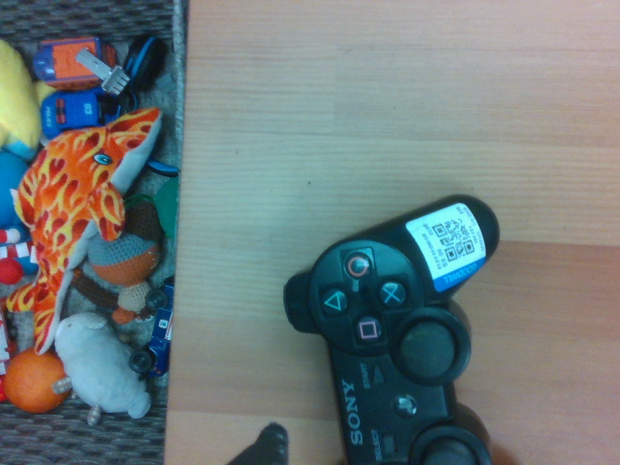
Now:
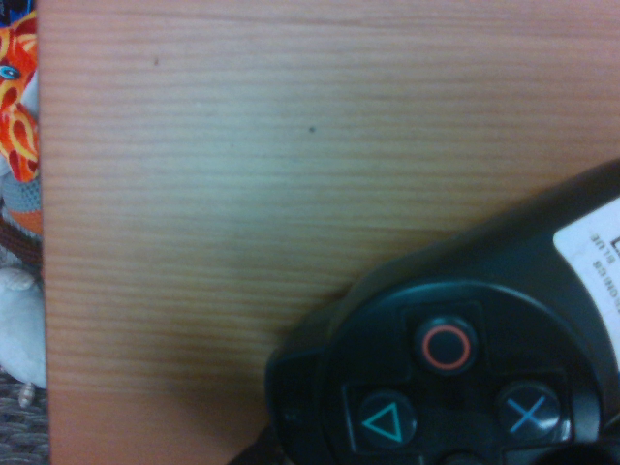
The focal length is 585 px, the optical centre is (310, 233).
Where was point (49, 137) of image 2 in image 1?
[185, 187]
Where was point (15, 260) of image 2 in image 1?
[90, 306]
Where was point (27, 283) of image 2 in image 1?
[101, 323]
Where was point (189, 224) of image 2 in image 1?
[248, 229]
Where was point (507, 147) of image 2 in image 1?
[403, 192]
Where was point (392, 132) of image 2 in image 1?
[348, 184]
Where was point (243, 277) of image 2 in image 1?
[275, 256]
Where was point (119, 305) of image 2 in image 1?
[212, 270]
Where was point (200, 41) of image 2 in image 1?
[257, 142]
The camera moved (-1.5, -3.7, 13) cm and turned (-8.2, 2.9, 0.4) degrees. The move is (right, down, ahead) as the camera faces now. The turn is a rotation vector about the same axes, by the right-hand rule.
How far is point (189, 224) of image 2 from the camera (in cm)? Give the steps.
Match in image 1: (248, 229)
Lens distortion: small
Corrected for the turn = (248, 229) rotated by (8.2, -2.9, -0.4) degrees = (217, 145)
Shift in y = 145 − 224 = -79 px
Pixels from centre = 145 − 233 = -88 px
Depth = (focal length × move down − pixels from centre × move ahead) ÷ shift = (585 × (-3.7) − (-88) × 13) ÷ (-79) = (-2164.5 − (-1144)) ÷ (-79) = -1020.5 ÷ (-79) = 12.9 cm
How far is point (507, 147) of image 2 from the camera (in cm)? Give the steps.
Match in image 1: (403, 192)
Lens distortion: small
Corrected for the turn = (403, 192) rotated by (8.2, -2.9, -0.4) degrees = (374, 106)
Shift in x = 374 − 507 = -133 px
Pixels from centre = 374 − 310 = 64 px
Depth = (focal length × move right − pixels from centre × move ahead) ÷ shift = (585 × (-1.5) − 64 × 13) ÷ (-133) = (-877.5 − 832) ÷ (-133) = -1709.5 ÷ (-133) = 12.9 cm
